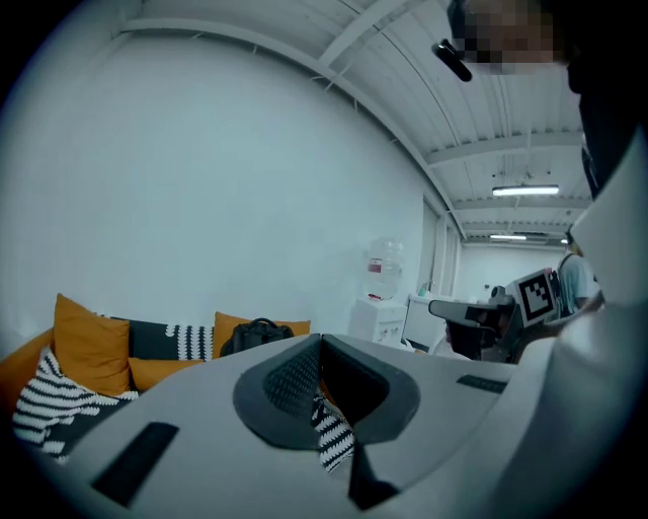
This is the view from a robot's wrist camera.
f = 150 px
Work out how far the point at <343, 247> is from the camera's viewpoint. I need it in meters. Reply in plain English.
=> The point at <343, 247> sits 1.183 m from the camera.
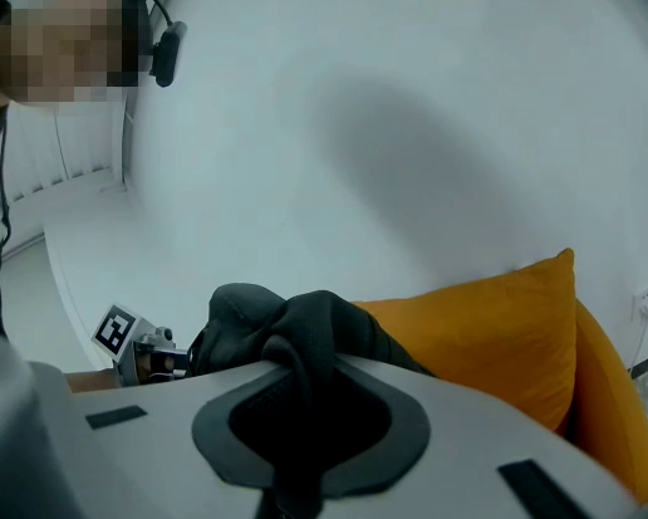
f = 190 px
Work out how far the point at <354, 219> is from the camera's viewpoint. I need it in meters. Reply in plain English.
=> The point at <354, 219> sits 0.460 m from the camera.
